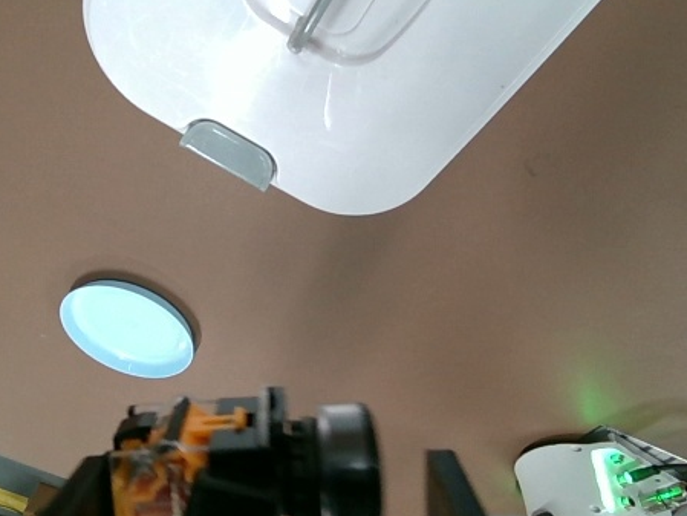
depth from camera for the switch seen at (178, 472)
Roughly 13.5cm
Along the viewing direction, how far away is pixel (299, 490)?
Roughly 14.0cm
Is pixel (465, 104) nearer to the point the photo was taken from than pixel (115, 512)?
No
